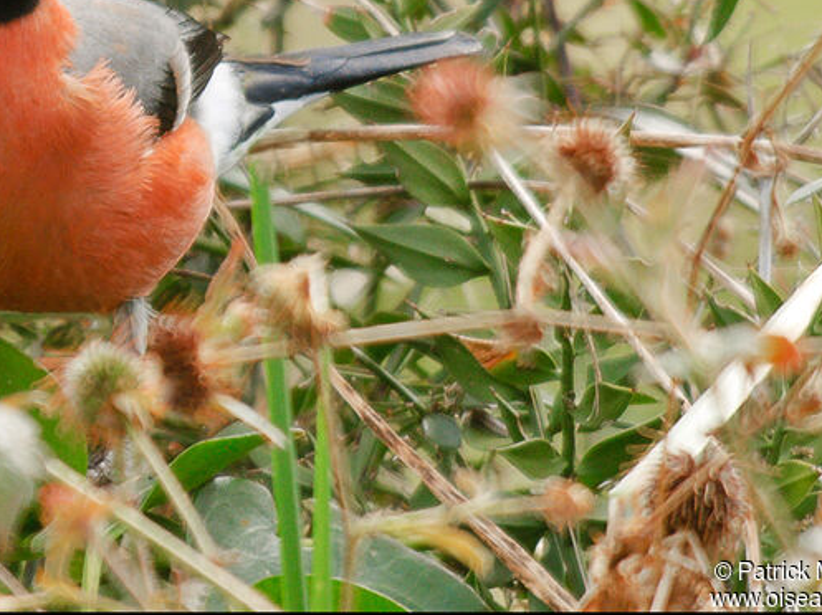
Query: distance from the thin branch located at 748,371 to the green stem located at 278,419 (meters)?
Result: The segment joining the thin branch located at 748,371 and the green stem located at 278,419 has a length of 0.077 m.
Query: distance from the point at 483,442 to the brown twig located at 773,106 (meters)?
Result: The segment joining the point at 483,442 and the brown twig located at 773,106 has a length of 0.130 m.
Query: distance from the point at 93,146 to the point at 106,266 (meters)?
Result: The segment joining the point at 93,146 and the point at 106,266 has a length of 0.030 m.
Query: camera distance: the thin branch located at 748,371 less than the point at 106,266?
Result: yep
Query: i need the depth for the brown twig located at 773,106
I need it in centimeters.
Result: Looking through the camera, the brown twig located at 773,106 is about 38.0 cm away.
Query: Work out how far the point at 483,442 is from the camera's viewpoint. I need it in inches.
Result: Seen from the camera, the point at 483,442 lies at a depth of 19.1 in.
